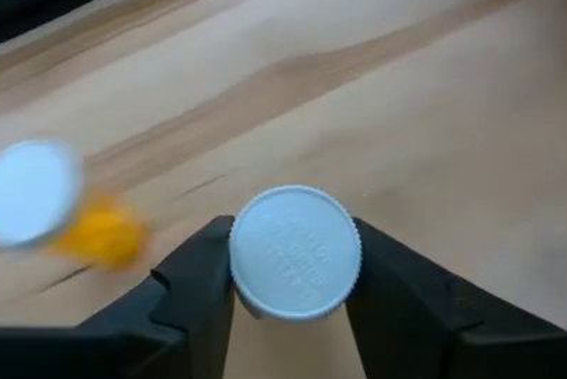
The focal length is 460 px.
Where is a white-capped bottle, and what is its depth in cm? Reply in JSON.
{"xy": [293, 252], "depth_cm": 9.0}
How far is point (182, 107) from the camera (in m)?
0.181
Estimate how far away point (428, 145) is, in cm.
16.4
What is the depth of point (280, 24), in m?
0.190
